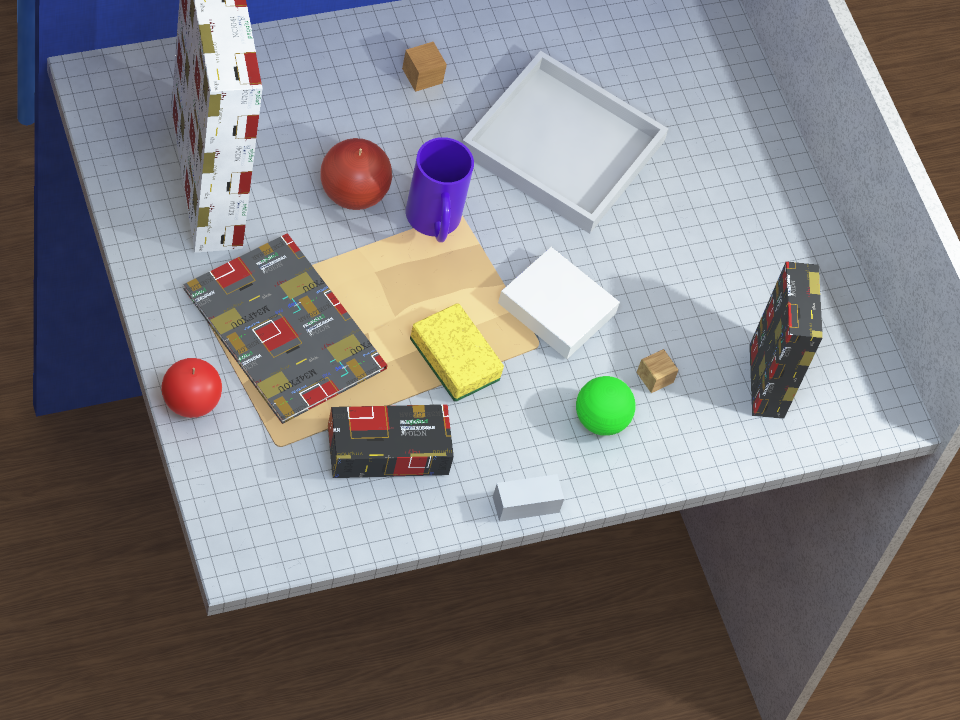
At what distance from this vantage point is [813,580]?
3.513 meters

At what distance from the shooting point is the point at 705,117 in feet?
10.718

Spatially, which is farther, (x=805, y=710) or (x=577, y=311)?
(x=805, y=710)

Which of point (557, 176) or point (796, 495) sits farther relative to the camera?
point (796, 495)

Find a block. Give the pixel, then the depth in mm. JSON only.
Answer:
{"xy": [424, 66], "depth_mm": 3198}

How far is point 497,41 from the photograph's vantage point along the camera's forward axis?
129.22 inches

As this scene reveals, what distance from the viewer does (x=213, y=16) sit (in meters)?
2.852

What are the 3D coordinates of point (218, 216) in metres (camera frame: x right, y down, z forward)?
(-0.293, -0.161, 3.003)

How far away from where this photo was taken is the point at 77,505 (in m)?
3.814

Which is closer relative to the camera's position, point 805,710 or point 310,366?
point 310,366

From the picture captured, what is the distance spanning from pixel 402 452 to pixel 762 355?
1.423ft

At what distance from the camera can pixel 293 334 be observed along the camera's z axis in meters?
3.005

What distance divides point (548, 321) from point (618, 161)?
0.271 meters

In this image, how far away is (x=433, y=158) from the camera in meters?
3.087

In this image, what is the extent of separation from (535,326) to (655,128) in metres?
0.327

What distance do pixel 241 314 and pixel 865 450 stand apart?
72.5 cm

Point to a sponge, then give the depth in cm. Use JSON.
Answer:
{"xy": [456, 352], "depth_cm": 299.8}

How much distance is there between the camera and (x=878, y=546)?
329.4 cm

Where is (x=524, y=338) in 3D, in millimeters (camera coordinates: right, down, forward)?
(51, -25, 3058)
